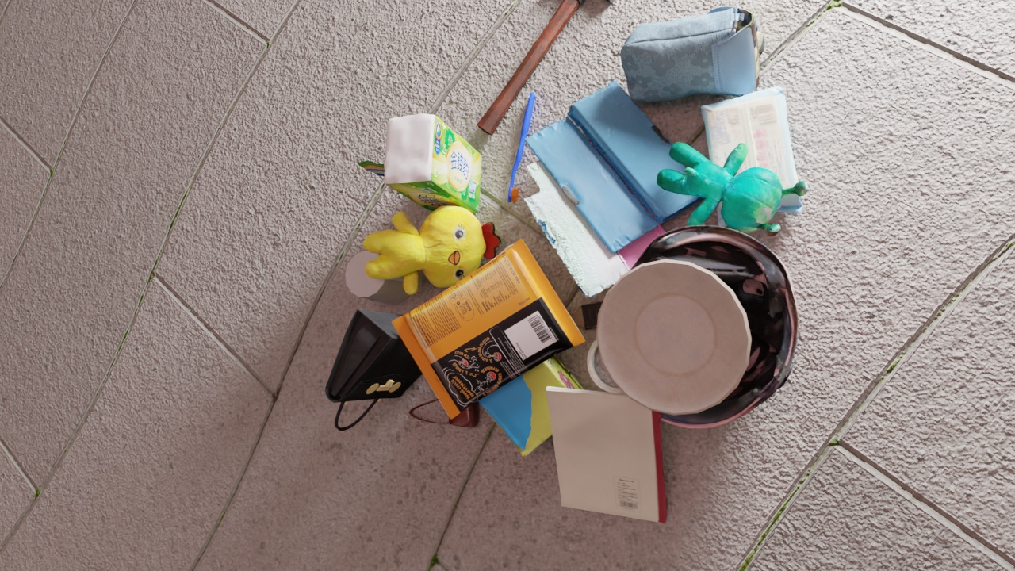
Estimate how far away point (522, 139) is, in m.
1.152
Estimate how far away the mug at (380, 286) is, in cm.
117.4
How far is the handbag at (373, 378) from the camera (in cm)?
111.1
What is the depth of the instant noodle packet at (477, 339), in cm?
99.6
